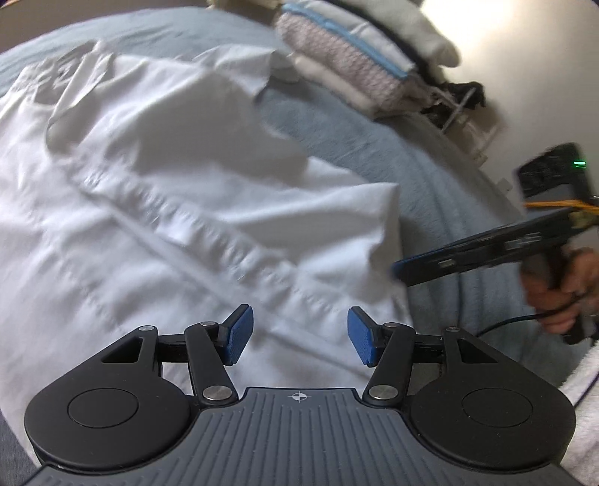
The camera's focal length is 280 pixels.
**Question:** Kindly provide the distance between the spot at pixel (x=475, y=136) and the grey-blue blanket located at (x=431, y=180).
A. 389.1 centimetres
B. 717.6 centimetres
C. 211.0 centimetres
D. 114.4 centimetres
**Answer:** D

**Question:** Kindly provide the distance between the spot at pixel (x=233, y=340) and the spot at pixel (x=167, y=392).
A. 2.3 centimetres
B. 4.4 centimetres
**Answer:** B

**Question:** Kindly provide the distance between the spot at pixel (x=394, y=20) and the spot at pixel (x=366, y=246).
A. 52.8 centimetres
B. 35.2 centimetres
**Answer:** B

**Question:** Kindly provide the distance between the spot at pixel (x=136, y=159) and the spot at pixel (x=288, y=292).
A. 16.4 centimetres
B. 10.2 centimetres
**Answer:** A

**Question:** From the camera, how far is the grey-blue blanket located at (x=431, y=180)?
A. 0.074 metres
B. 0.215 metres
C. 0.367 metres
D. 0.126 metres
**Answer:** C

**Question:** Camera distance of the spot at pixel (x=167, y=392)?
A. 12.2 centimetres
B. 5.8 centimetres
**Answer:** B

